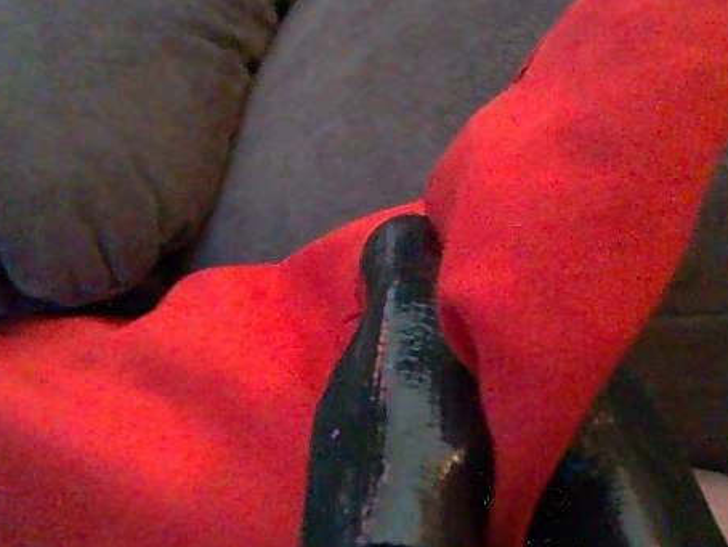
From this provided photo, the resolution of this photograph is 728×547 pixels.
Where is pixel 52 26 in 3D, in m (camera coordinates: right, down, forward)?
(-0.123, -0.098, 0.253)

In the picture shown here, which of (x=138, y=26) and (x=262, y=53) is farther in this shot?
(x=262, y=53)

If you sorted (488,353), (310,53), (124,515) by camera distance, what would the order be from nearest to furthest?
(488,353) < (124,515) < (310,53)

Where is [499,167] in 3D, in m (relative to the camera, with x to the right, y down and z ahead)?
(0.014, -0.011, 0.067)

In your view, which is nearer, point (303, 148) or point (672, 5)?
point (672, 5)

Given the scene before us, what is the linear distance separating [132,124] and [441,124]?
12.2cm

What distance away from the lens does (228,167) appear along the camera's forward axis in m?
0.280

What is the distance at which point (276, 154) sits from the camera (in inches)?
10.47

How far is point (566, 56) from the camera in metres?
0.073

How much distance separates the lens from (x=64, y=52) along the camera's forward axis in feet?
0.819

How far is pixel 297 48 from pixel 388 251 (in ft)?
0.843

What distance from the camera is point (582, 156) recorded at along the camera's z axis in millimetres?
61

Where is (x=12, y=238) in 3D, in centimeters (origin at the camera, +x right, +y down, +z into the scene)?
(-11.9, -1.2, 22.1)

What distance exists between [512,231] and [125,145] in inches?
8.72

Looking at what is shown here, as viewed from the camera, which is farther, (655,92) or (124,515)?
(124,515)

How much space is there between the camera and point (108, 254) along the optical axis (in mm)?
238

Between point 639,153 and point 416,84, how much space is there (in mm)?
193

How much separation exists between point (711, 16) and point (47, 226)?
218 mm

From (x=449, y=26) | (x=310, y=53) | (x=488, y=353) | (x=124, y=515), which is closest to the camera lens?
(x=488, y=353)

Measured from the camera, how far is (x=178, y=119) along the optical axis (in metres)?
0.270

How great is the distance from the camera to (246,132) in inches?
11.31

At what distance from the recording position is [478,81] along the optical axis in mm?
225
